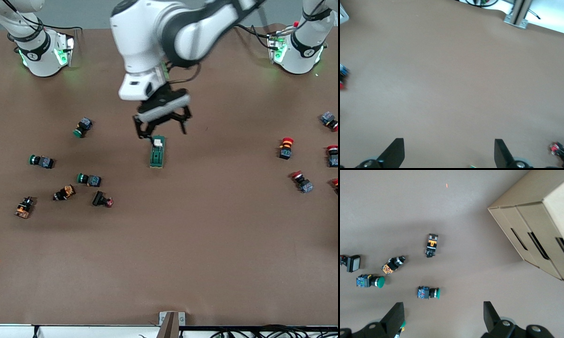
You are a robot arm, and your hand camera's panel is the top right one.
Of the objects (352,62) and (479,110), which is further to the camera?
(352,62)

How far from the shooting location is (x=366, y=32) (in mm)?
604

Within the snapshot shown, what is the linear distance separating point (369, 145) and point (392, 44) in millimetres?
346

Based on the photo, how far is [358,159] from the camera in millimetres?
430

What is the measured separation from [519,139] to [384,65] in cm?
49.0

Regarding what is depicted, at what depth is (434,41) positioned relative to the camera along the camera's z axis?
56.2 cm

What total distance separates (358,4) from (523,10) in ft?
2.12

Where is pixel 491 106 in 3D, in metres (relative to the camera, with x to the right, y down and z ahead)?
(0.118, 0.067, 0.453)

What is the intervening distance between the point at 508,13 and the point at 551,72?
0.889ft

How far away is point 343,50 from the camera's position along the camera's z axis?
22.82 inches

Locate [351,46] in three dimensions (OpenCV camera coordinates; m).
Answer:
(-0.369, -0.138, 0.584)

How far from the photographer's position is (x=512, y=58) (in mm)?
509

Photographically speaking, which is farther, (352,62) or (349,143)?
(352,62)

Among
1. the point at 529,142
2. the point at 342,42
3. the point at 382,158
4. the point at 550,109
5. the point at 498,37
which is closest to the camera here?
the point at 382,158

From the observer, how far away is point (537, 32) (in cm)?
54.0

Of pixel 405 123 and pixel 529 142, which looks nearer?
pixel 529 142

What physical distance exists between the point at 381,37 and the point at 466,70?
345 millimetres

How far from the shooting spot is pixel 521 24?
21.66 inches

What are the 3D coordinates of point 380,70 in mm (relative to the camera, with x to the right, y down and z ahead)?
(-241, -46, 534)

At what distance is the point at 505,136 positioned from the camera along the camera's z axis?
417mm

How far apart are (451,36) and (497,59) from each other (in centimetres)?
18.5

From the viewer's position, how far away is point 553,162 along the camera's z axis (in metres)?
0.38

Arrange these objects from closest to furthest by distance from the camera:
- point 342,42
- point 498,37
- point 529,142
point 529,142 < point 498,37 < point 342,42
